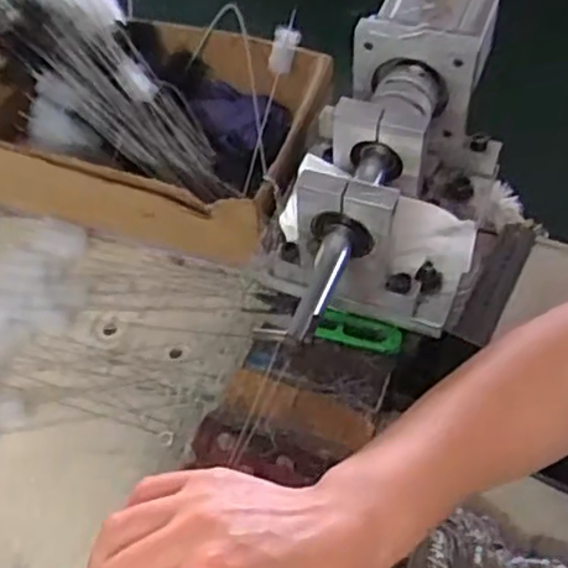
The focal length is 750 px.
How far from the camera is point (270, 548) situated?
304 millimetres

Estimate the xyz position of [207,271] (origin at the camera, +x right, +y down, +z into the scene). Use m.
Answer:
(-0.066, -0.010, 0.641)

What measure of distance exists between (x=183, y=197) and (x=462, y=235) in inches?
8.18

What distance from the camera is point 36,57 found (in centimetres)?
64.2

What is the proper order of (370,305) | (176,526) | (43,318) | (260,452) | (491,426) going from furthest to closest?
(43,318) > (370,305) > (260,452) > (491,426) > (176,526)

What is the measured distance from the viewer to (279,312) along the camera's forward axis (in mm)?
558

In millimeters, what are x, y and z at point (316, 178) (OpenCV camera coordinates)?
(19, -63, 455)

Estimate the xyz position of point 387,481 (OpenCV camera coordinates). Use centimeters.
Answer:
(4.8, 9.1, 34.2)

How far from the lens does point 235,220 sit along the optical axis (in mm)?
575

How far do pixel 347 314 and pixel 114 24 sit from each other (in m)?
0.354

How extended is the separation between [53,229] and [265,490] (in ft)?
1.328

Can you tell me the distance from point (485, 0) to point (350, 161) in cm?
16.4

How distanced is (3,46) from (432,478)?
512 mm

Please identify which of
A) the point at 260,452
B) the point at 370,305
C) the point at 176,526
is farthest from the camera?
the point at 370,305

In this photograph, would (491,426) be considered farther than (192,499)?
Yes

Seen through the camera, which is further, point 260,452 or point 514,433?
point 260,452

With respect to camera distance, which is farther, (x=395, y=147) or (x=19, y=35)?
(x=19, y=35)

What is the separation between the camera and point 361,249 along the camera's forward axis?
0.485m

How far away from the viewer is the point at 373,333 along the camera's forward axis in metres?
0.534

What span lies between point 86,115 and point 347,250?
11.93 inches

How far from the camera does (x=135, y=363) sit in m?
0.588

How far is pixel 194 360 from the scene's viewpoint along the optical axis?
0.589m

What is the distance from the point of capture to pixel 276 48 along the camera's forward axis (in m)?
0.665
